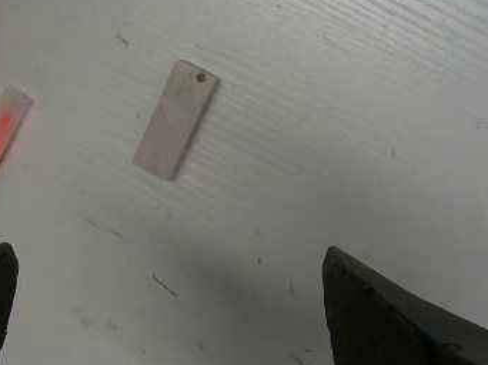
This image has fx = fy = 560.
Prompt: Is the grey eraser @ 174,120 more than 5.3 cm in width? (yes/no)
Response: no

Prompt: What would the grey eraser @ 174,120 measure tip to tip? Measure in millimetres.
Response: around 55 mm

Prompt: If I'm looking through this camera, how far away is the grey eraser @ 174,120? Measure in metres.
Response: around 0.260 m

